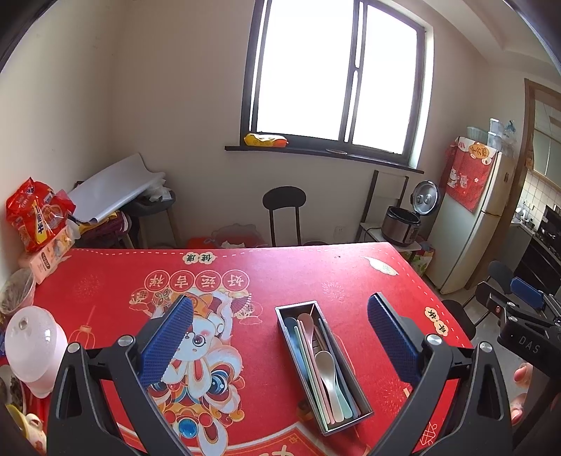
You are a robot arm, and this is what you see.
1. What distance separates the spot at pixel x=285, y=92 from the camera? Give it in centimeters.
Roughly 116.5 centimeters.
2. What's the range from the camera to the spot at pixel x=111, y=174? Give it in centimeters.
Roughly 83.7 centimeters.
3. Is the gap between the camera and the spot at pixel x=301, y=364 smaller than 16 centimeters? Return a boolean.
False
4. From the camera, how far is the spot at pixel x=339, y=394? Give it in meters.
Roughly 0.296 meters.
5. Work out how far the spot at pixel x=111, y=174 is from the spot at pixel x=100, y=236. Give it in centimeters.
Roughly 39.8 centimeters.
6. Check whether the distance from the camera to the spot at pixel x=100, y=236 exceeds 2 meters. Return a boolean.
False
